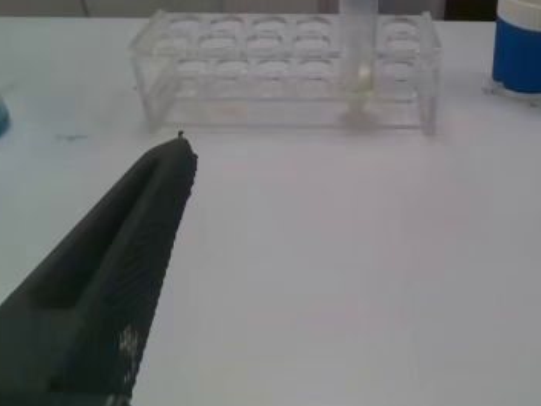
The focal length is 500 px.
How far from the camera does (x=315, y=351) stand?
10.42 inches

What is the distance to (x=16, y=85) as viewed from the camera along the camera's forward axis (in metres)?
0.518

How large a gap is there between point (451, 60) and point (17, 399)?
507 millimetres

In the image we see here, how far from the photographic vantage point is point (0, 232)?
1.172 ft

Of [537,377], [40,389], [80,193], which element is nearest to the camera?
[40,389]

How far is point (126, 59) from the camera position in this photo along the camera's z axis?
54.0cm

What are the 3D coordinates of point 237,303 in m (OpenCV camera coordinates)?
(-0.017, 0.057, 0.294)

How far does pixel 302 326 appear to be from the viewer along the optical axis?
27.7 centimetres

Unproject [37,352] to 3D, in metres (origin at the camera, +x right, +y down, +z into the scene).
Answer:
(-0.031, 0.020, 0.074)

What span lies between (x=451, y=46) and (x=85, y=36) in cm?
41.1

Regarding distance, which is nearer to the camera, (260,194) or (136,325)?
(136,325)

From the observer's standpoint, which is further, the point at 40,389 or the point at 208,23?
the point at 208,23

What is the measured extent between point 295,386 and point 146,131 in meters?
0.265

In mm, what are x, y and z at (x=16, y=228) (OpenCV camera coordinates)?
(-167, 16, 360)

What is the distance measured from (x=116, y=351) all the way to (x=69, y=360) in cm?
1.3

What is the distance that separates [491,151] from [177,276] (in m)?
0.251

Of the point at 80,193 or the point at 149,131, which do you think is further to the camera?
the point at 149,131

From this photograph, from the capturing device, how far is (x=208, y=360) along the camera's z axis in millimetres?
269

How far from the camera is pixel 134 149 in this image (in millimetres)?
417

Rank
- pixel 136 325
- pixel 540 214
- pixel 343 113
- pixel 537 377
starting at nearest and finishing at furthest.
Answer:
pixel 136 325 → pixel 537 377 → pixel 540 214 → pixel 343 113

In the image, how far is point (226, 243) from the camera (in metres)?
0.328

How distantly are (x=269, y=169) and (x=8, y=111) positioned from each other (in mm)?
259

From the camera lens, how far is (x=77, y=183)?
0.390 m
